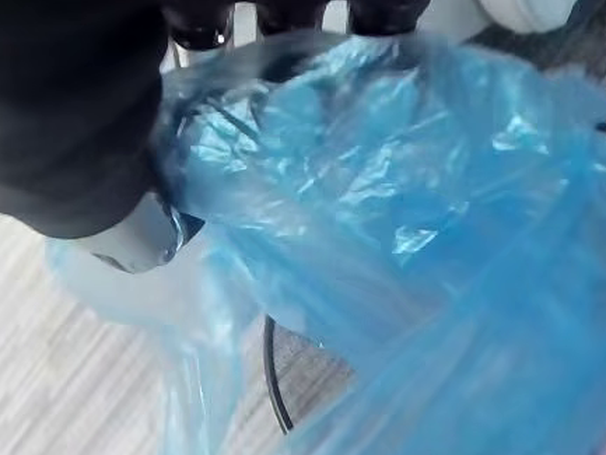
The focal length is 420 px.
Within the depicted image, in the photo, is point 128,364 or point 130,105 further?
point 128,364

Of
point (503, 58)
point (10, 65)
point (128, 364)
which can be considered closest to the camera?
point (10, 65)

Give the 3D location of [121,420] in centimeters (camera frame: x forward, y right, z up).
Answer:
(70.3, -31.8, -34.0)

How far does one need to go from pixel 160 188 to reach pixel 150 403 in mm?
711

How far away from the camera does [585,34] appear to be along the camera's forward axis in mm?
546

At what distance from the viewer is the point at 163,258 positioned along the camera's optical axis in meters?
0.085

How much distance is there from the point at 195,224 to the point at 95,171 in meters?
0.042

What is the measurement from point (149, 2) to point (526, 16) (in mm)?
444

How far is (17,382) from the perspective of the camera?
3.431 feet

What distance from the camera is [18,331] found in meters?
1.242

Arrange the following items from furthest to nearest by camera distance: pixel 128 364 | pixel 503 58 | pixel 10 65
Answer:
pixel 128 364 → pixel 503 58 → pixel 10 65

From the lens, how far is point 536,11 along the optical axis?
0.403m

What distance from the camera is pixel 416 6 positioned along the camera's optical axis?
78mm

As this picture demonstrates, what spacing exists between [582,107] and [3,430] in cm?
128.2

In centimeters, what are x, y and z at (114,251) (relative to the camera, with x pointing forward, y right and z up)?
(7.8, -3.7, -0.5)

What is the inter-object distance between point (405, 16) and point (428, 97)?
0.016 m

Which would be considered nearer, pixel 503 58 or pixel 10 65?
pixel 10 65

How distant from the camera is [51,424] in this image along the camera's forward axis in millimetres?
832

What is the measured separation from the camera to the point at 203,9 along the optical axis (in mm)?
61

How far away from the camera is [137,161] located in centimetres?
7.0

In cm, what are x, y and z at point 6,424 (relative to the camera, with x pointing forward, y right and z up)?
(95.5, -73.7, -49.5)
